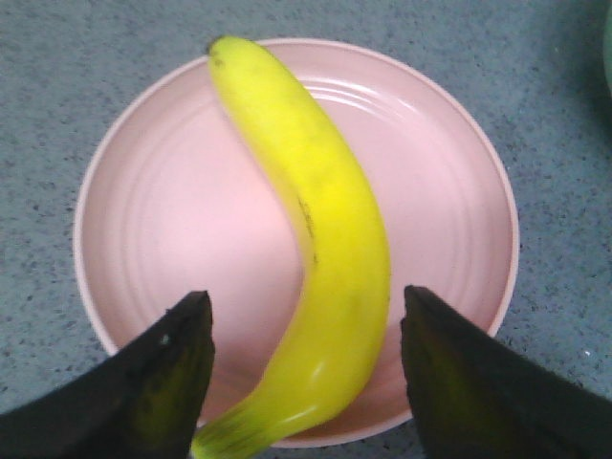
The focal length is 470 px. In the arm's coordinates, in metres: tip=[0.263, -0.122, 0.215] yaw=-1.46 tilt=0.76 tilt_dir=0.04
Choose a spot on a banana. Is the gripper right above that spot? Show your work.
Banana: pixel (321, 229)
Where the gripper would land: (288, 365)
Gap right in the image ≈ 0.012 m
Gap up in the image ≈ 0.053 m
Image right, in the arm's axes = (cos(yaw), sin(yaw)) = (cos(-1.46), sin(-1.46)) = (0.111, -0.994)
Image up, in the arm's axes = (-sin(yaw), cos(yaw)) = (0.994, 0.111)
Move = gap right × image right + gap up × image up = 0.012 × (0.111, -0.994) + 0.053 × (0.994, 0.111) = (0.054, -0.006) m
Target = tip + move = (0.263, -0.122) + (0.054, -0.006) = (0.317, -0.128) m
Distance to move = √(0.054² + (-0.006)²) = 0.054 m
Lined up (within 0.02 m)? 0.054 ≥ 0.02, so no
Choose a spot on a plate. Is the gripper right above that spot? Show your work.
Plate: pixel (153, 221)
Where the gripper would land: (288, 365)
Gap right in the image ≈ -0.066 m
Gap up in the image ≈ 0.069 m
Image right, in the arm's axes = (cos(yaw), sin(yaw)) = (cos(-1.46), sin(-1.46)) = (0.111, -0.994)
Image up, in the arm's axes = (-sin(yaw), cos(yaw)) = (0.994, 0.111)
Move = gap right × image right + gap up × image up = -0.066 × (0.111, -0.994) + 0.069 × (0.994, 0.111) = (0.061, 0.073) m
Target = tip + move = (0.263, -0.122) + (0.061, 0.073) = (0.324, -0.049) m
Distance to move = √(0.061² + 0.073²) = 0.095 m
Lined up (within 0.02 m)? 0.095 ≥ 0.02, so no
